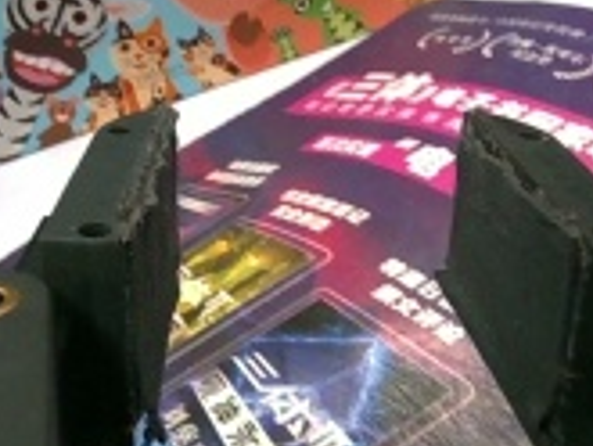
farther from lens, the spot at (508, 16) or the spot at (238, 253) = spot at (508, 16)
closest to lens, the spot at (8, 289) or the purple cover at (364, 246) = spot at (8, 289)
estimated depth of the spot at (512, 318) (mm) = 90
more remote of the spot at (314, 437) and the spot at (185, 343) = spot at (185, 343)
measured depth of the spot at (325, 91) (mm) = 263
